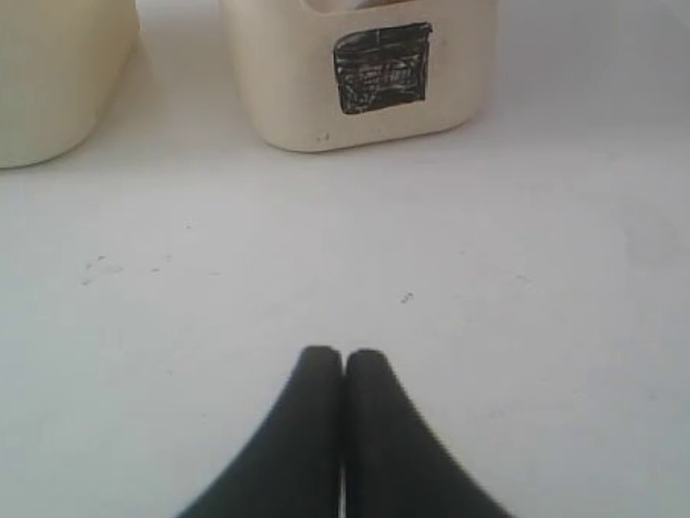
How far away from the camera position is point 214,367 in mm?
353

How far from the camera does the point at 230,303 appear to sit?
384mm

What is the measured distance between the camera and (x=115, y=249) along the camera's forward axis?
0.425 meters

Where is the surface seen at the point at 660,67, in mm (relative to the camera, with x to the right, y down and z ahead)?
(228, -138, 538)

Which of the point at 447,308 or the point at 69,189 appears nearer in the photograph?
the point at 447,308

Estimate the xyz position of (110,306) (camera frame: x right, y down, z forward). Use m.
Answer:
(-0.121, 0.024, 0.390)

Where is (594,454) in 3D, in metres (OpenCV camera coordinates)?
(0.099, 0.077, 0.306)

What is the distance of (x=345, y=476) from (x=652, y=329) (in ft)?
0.987

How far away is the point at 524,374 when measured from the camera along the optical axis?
338 mm

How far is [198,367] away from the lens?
1.162ft

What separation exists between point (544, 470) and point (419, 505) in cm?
24.5

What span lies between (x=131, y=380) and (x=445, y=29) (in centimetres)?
25.8

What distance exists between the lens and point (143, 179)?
0.477 metres

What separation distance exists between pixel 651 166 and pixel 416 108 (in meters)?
0.144

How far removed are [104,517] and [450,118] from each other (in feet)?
1.011

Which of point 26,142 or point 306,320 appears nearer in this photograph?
point 306,320

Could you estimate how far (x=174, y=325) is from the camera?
0.376 meters

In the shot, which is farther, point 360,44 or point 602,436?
point 360,44

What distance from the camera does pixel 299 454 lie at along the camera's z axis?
83 mm

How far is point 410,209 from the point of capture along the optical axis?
43.3cm

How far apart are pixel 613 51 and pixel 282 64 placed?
27.6cm
